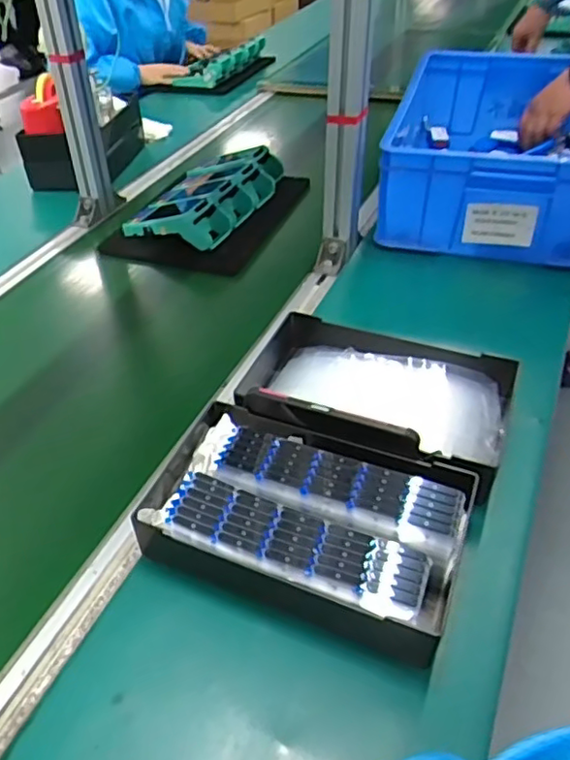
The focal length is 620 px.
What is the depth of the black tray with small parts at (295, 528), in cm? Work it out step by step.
Opposite edges: (144, 494), (444, 617)
Physical span ≈ 28.3 cm
Span in the image = √((444 - 144)² + (617 - 494)²) = 324 px
Depth = focal length × physical span / span in the image = 620 × 28.3 / 324 = 54.2 cm
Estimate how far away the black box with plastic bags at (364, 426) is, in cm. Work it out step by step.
Opposite edges: (251, 364), (497, 465)
Physical span ≈ 27.6 cm
Span in the image = √((497 - 251)² + (465 - 364)²) = 266 px
Depth = focal length × physical span / span in the image = 620 × 27.6 / 266 = 64.3 cm
